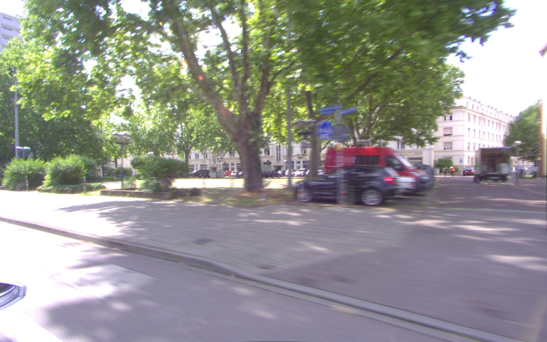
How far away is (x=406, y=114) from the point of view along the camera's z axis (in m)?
30.1

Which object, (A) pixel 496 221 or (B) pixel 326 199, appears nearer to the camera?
(A) pixel 496 221

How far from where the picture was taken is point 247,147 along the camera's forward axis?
45.3 feet

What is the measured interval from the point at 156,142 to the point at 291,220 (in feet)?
174

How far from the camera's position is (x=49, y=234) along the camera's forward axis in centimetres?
749

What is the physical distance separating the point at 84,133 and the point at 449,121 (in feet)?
227

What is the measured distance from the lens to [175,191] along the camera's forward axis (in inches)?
525

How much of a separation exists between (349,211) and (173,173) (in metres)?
9.53

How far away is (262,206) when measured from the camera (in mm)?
10437

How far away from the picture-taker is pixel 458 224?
22.4 feet

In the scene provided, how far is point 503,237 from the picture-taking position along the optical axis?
558cm

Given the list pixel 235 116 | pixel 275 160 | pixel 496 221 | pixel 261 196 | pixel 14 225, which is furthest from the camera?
pixel 275 160

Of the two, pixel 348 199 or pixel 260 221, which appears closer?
pixel 260 221

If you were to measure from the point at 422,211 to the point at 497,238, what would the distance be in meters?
3.55

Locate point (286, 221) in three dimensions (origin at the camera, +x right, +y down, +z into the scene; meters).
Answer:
(0.35, 1.18, 7.65)

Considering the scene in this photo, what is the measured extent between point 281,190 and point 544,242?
496 inches

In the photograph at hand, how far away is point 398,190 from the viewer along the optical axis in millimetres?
9501

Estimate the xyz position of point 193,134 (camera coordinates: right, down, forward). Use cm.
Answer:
(-1624, -812, 5620)

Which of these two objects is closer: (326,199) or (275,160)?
(326,199)

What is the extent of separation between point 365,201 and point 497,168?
78.7 feet

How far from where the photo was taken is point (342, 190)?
30.9ft

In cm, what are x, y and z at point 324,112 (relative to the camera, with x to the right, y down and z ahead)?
(174, -212, 963)

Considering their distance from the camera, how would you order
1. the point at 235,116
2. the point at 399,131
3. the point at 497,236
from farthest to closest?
1. the point at 399,131
2. the point at 235,116
3. the point at 497,236
